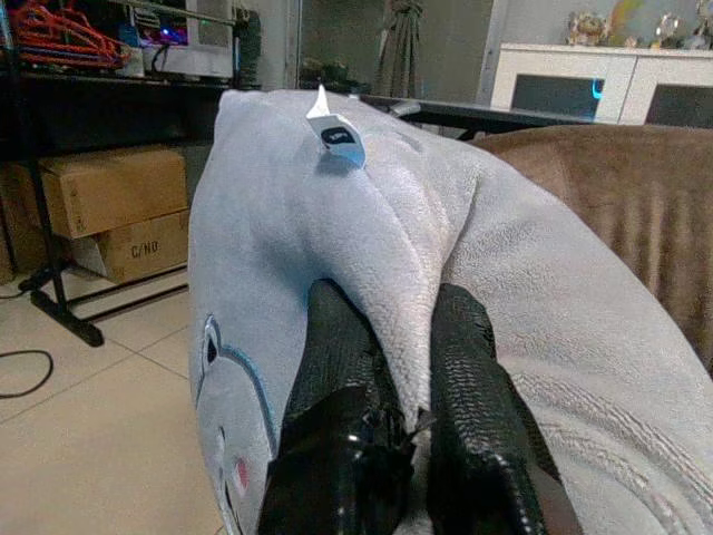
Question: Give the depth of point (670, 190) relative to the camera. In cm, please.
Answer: The camera is 54.2 cm from point (670, 190).

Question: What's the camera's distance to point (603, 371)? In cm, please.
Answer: Around 10.0 cm.

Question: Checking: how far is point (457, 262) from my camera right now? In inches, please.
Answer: Roughly 4.8 in.

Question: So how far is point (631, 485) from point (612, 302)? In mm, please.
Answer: Roughly 49 mm.

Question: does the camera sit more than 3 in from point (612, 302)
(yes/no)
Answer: Yes

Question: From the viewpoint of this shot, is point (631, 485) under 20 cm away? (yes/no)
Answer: Yes

